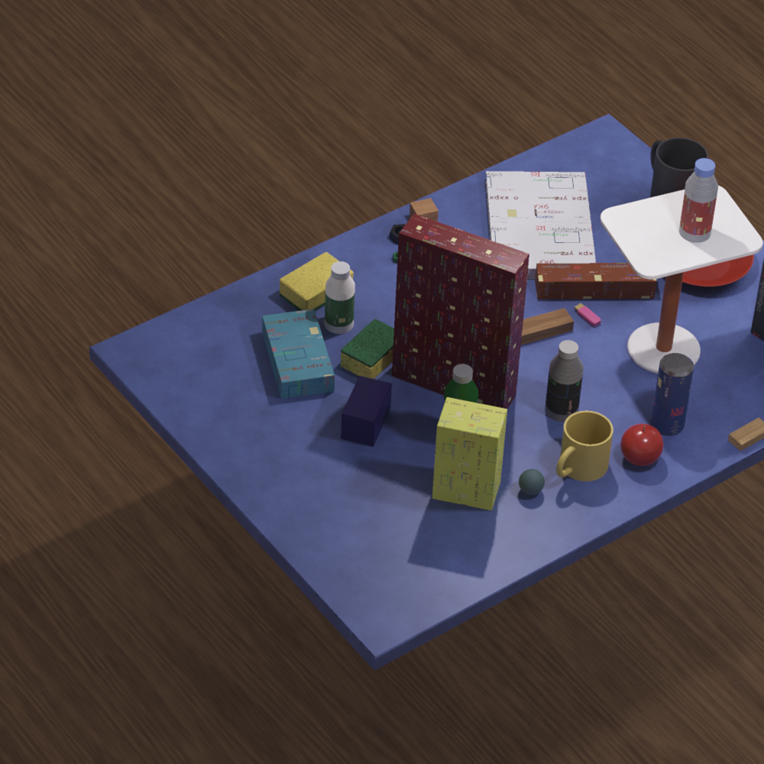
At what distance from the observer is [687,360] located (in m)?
4.091

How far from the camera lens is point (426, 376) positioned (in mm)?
4198

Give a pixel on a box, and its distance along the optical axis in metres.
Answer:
[458, 309], 4.070 metres

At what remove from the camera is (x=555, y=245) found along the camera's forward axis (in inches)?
174.77

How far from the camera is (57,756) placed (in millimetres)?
4457

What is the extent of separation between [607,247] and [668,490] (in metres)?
0.564

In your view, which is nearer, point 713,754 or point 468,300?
point 468,300

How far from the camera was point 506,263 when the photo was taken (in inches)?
156.81

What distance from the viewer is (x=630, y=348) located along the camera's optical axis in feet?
14.070

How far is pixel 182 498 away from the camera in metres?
4.890

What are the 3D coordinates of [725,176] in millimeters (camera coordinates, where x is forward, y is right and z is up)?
(5604, 725, 433)

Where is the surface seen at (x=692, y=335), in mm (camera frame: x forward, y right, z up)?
(4315, 505, 75)

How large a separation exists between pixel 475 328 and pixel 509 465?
0.722ft

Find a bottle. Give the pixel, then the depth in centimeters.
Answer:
[339, 299], 425.0 centimeters

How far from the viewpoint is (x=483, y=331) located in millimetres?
4076

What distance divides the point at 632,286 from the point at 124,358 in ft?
2.759

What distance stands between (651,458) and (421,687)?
74.1 centimetres

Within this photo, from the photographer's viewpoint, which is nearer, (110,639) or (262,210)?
(110,639)

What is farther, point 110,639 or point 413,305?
point 110,639
